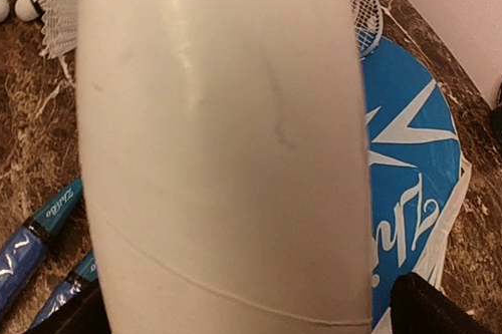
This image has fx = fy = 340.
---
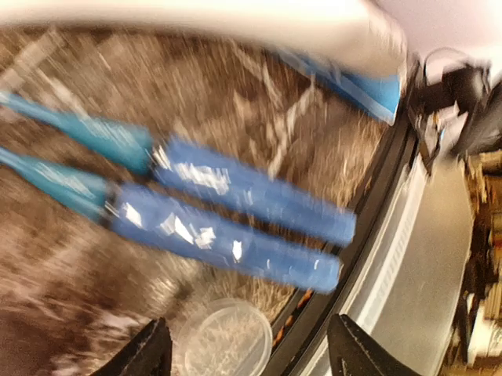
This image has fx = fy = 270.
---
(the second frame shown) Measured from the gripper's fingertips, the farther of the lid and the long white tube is the long white tube.
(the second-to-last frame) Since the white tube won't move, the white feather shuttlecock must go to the right in the image to meet it.
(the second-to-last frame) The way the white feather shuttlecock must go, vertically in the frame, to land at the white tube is down.
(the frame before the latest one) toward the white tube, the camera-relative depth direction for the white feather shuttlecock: closer
